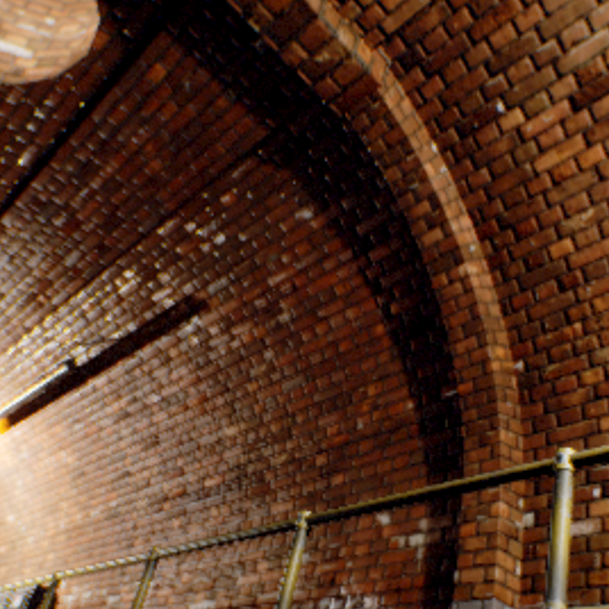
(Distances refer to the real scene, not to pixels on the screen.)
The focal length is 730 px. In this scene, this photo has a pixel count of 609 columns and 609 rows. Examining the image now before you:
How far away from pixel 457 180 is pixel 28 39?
3002mm

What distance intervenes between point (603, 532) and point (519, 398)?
996 mm

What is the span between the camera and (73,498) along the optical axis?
27.2 ft

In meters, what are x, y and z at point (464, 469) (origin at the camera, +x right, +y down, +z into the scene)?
(0.93, 0.96, 4.03)

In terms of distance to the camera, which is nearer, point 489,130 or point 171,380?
point 489,130

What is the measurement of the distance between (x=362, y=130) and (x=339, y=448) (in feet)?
7.14

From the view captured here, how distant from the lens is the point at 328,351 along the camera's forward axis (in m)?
5.39

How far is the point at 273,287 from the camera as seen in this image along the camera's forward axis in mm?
5617

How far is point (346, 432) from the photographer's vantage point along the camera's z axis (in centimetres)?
521

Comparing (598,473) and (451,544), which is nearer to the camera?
(598,473)

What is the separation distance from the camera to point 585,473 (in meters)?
3.67

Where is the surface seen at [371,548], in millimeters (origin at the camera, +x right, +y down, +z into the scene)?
(447, 1635, 4584)

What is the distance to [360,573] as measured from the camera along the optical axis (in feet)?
14.9

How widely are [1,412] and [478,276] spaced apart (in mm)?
5740

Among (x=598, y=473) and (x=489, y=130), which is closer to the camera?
(x=598, y=473)

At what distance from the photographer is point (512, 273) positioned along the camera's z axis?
4.32 m

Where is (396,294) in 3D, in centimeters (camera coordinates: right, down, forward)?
(62, -2, 491)

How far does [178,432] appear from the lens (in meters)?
6.79

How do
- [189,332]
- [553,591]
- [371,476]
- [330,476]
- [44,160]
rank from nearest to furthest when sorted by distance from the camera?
[553,591], [371,476], [330,476], [44,160], [189,332]

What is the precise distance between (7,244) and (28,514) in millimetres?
4349

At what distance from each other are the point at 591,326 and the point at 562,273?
0.35m

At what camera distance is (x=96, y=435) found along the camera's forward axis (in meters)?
7.80

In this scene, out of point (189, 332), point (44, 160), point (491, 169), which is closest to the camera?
point (491, 169)
